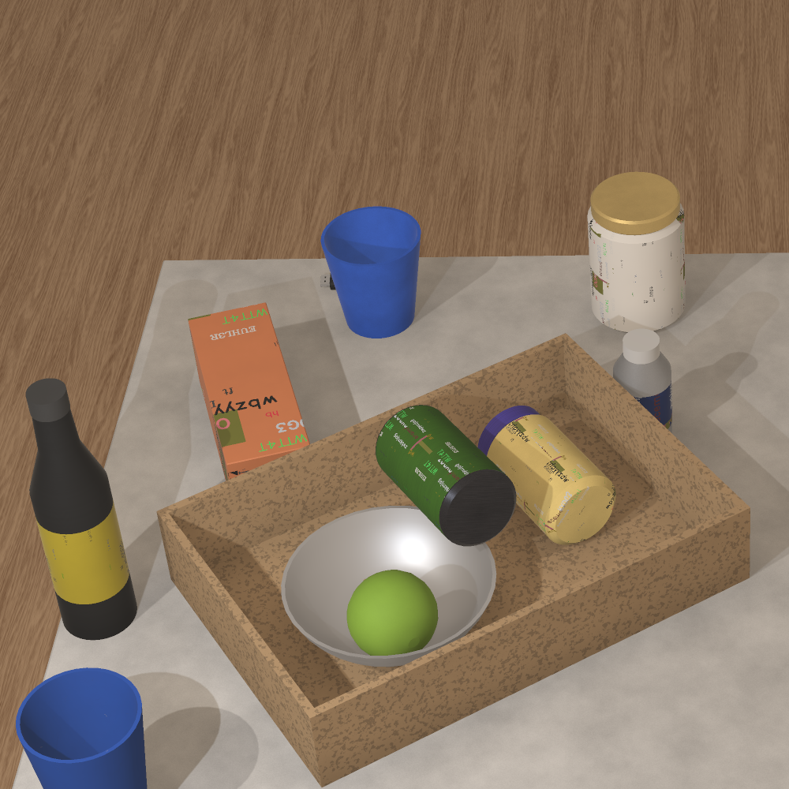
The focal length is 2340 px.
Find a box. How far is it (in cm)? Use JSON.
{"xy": [246, 388], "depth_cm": 194.3}
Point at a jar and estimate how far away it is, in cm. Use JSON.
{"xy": [548, 475], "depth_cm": 183.6}
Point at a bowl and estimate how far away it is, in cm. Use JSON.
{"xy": [373, 550], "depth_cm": 185.2}
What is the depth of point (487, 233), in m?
3.27
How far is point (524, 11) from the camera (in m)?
3.71
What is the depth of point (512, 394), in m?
1.95
